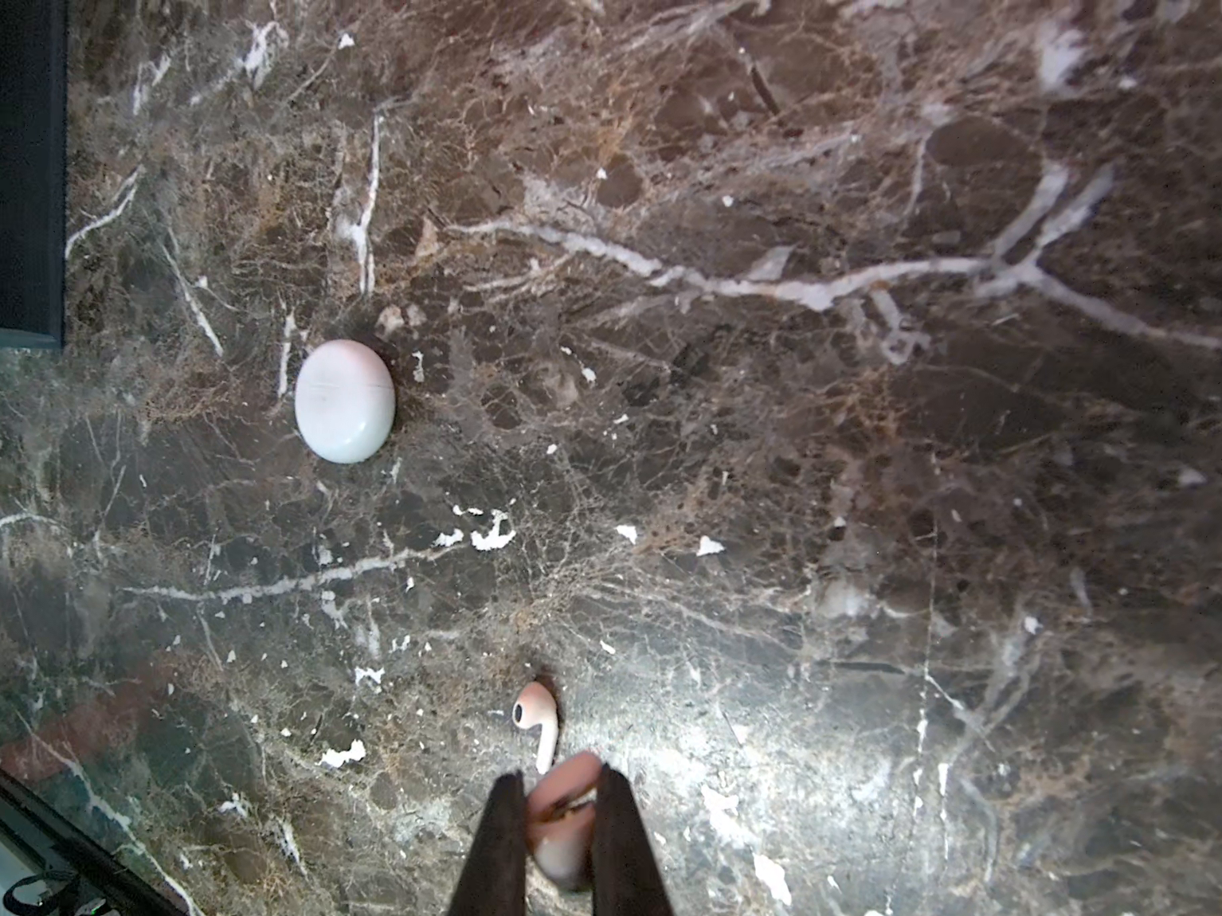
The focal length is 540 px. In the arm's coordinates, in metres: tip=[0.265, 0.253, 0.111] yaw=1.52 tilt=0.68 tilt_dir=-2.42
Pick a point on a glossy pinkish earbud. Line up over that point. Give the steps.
Glossy pinkish earbud: at (560, 845)
Where the gripper would land: (550, 798)
Error right in the picture ~ 0.003 m
Error up in the picture ~ -0.006 m
Picture right, in the arm's axes = (cos(yaw), sin(yaw)) = (cos(1.52), sin(1.52)) = (0.051, 0.999)
Picture up, in the arm's axes = (-sin(yaw), cos(yaw)) = (-0.999, 0.051)
Move = error right * picture right + error up * picture up = 0.003 * (0.051, 0.999) + (-0.006) * (-0.999, 0.051) = (0.006, 0.003) m
Target = tip + move = (0.265, 0.253) + (0.006, 0.003) = (0.271, 0.256) m
Distance to move = sqrt(0.006**2 + 0.003**2) = 0.007 m
Lined up to begin with (within 0.02 m)? 0.007 < 0.02, so yes
